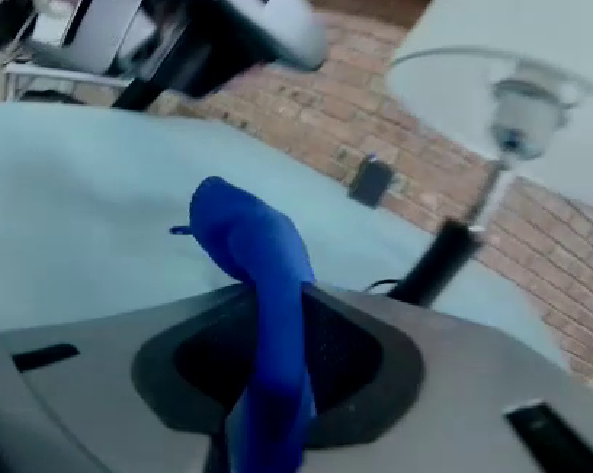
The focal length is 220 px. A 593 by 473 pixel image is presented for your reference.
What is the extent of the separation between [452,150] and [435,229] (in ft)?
0.804

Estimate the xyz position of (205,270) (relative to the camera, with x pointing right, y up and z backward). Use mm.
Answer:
(-86, -35, -204)

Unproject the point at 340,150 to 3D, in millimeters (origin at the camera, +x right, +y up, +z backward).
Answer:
(148, 275, -668)

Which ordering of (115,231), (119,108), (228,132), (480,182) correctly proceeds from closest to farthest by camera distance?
(115,231) → (119,108) → (480,182) → (228,132)

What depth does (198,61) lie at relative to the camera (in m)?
0.107

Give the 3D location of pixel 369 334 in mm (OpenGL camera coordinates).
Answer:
(25, -35, -76)

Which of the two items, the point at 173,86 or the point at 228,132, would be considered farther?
the point at 228,132

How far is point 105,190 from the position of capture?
210 millimetres

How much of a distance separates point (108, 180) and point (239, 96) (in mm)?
729

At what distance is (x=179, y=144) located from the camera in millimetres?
421

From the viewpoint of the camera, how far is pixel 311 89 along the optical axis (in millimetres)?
634

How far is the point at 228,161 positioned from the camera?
1.510ft

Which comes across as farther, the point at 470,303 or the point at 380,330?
the point at 470,303

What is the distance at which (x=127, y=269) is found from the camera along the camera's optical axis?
0.528 ft

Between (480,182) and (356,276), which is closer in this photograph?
(356,276)

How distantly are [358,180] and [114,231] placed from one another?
21.10 inches

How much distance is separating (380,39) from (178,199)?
737mm

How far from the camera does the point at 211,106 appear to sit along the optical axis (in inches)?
32.42

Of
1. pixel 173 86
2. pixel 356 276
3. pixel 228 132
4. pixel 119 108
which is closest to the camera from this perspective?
pixel 173 86

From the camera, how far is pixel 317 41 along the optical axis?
98 millimetres

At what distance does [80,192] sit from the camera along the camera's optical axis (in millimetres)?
185

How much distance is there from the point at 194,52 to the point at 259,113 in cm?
73.1

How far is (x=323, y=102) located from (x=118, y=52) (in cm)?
69.5
